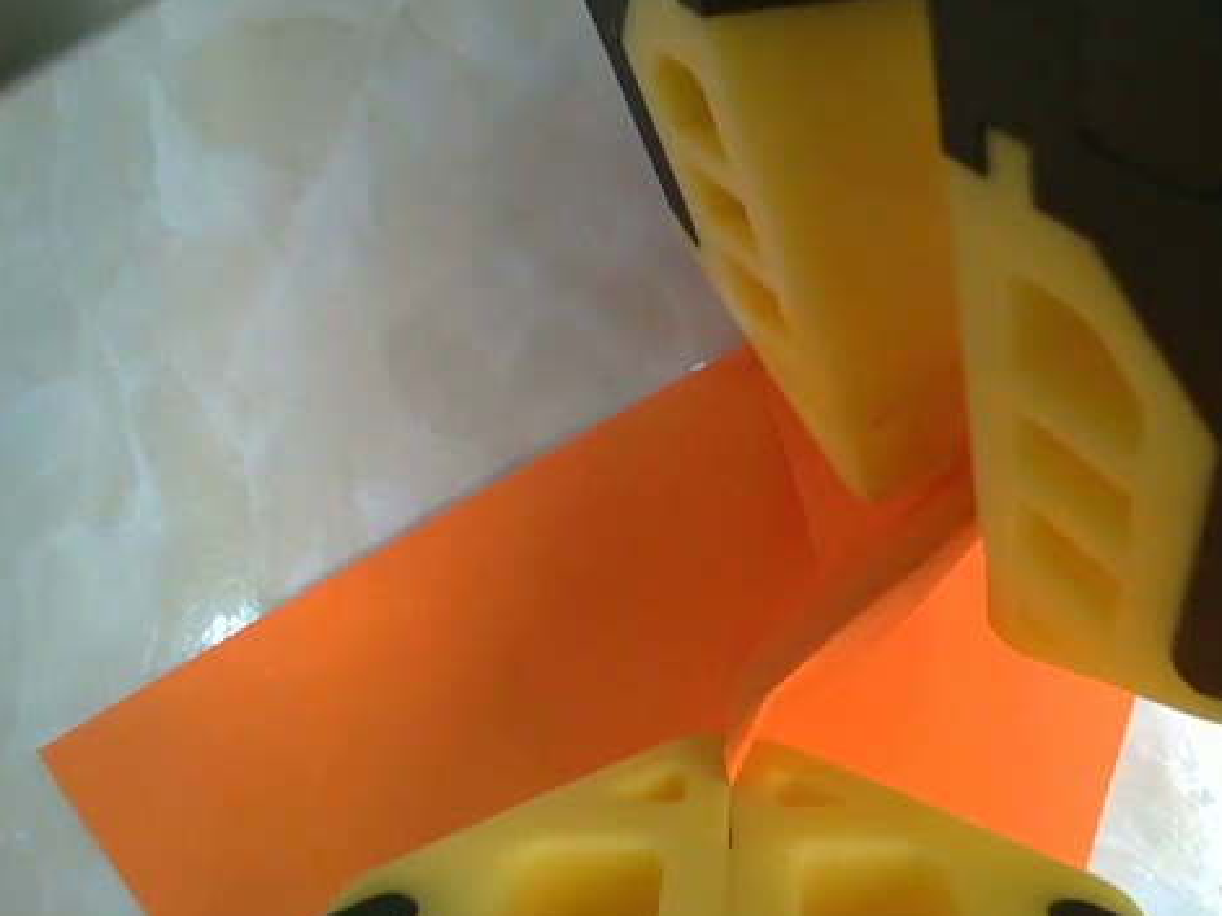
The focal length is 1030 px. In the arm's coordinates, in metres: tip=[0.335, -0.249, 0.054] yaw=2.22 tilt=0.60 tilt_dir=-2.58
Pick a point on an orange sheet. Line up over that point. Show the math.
Orange sheet: pixel (577, 618)
Going straight down, the gripper lands at: (713, 726)
Error right in the image: about -0.018 m
Error up in the image: about 0.014 m
Image right, in the arm's axes = (cos(yaw), sin(yaw)) = (cos(2.22), sin(2.22)) = (-0.605, 0.797)
Image up, in the arm's axes = (-sin(yaw), cos(yaw)) = (-0.797, -0.605)
Move = error right * image right + error up * image up = -0.018 * (-0.605, 0.797) + 0.014 * (-0.797, -0.605) = (0.000, -0.023) m
Target = tip + move = (0.335, -0.249) + (0.000, -0.023) = (0.335, -0.272) m
Distance to move = sqrt(0.000^2 + (-0.023)^2) = 0.023 m
Lined up before the move (within 0.02 m)? 0.023 >= 0.02, so no
